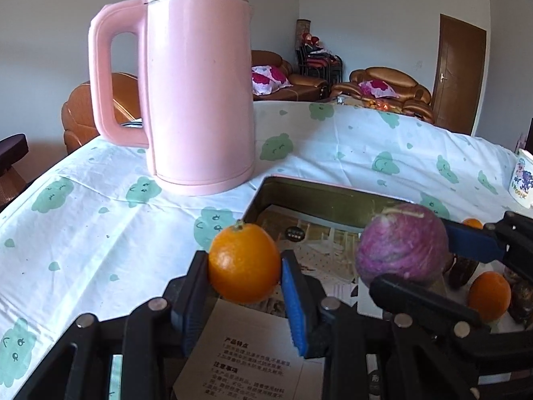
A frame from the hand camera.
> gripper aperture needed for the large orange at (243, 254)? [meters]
0.033
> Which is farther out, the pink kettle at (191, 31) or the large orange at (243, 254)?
pink kettle
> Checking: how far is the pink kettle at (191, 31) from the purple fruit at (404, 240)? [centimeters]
23.1
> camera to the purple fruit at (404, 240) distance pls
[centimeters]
8.8
